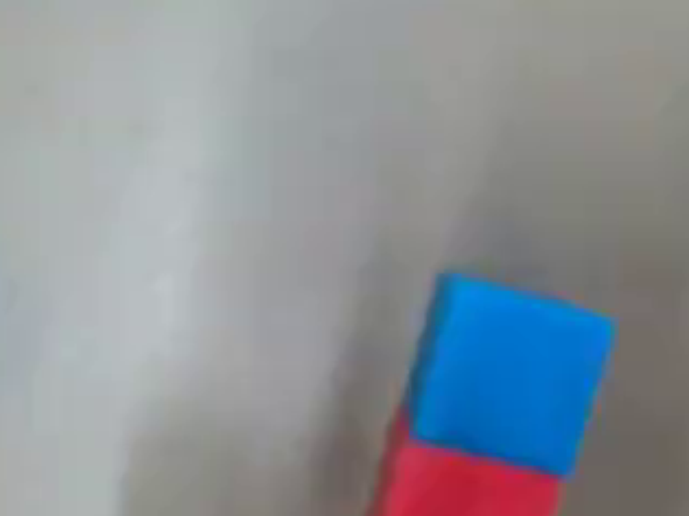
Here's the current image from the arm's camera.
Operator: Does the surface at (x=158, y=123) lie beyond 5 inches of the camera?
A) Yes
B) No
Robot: A
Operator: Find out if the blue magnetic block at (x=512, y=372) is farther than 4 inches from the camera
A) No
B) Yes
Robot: B
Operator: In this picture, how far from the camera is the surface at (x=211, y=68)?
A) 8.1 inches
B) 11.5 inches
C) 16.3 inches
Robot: A
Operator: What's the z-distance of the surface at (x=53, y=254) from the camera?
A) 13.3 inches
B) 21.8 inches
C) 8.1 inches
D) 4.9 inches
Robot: C
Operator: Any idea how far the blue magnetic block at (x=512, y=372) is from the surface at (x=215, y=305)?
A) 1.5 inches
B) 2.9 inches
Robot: B
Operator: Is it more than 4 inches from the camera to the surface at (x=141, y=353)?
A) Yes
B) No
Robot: A
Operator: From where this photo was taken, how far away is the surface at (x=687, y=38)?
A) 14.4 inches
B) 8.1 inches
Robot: B
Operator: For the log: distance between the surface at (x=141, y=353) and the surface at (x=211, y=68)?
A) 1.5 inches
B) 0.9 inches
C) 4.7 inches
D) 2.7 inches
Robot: D
